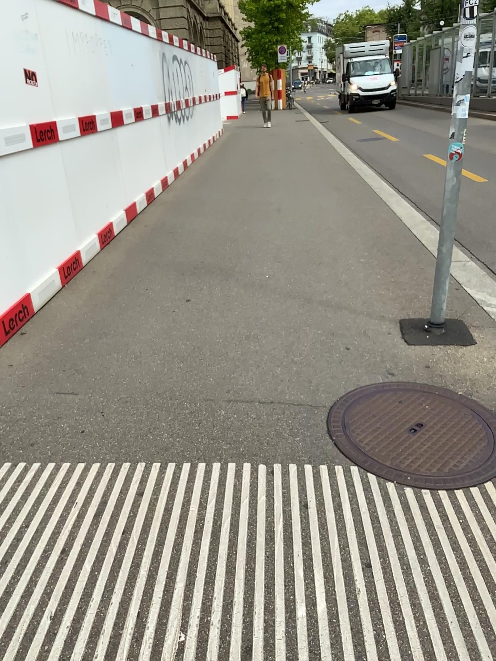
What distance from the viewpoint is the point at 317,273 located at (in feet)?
13.7

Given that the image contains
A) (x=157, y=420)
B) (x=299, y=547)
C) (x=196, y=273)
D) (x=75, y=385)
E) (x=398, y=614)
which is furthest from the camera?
(x=196, y=273)

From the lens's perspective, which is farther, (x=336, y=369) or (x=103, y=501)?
(x=336, y=369)

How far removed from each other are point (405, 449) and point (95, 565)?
125 centimetres

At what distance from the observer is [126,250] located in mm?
4902

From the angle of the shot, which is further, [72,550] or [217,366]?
[217,366]

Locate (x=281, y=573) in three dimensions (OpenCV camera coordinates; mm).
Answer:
(100, 750, 1689)

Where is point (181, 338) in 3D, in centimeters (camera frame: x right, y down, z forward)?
(-40, 6, 323)

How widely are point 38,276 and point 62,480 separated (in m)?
2.00

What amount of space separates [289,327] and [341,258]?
1.37 metres

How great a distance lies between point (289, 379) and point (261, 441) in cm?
52

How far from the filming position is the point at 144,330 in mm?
3344

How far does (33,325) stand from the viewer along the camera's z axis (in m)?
3.46

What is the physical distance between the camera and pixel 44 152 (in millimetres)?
3883

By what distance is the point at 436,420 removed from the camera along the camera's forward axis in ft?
7.92

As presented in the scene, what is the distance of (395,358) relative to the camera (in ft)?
9.57

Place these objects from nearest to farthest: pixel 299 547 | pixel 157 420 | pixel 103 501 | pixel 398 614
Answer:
pixel 398 614
pixel 299 547
pixel 103 501
pixel 157 420

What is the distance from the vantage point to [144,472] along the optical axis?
2.14m

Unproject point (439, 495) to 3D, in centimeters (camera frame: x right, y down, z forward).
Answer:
(69, 61, 200)

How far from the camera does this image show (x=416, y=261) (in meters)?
4.34

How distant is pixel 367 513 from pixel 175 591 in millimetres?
701

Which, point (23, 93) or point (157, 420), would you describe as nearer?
point (157, 420)

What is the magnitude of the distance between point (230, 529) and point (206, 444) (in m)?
0.50
